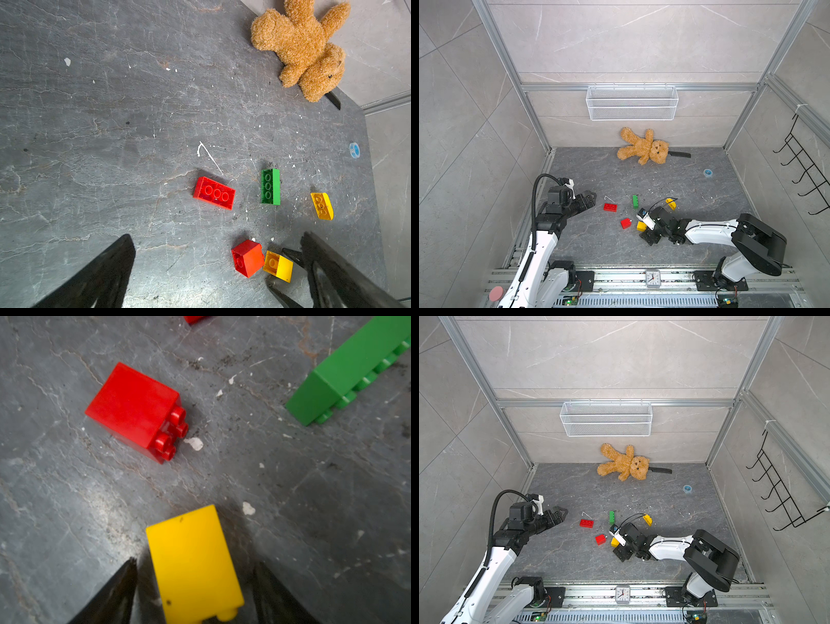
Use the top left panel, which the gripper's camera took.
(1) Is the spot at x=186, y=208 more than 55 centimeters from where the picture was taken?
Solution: No
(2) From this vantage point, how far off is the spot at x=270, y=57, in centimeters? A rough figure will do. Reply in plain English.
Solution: The depth of the spot at x=270, y=57 is 43 centimeters.
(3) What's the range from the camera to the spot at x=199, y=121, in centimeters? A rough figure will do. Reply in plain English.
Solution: Seen from the camera, the spot at x=199, y=121 lies at a depth of 30 centimeters.
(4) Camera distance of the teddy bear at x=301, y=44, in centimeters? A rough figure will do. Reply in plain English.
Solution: The distance from the camera to the teddy bear at x=301, y=44 is 39 centimeters.
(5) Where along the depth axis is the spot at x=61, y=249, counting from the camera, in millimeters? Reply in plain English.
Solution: The z-distance from the camera to the spot at x=61, y=249 is 199 millimeters.
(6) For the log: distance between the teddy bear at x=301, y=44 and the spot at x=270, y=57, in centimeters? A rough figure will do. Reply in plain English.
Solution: From the teddy bear at x=301, y=44 to the spot at x=270, y=57 it is 7 centimeters.
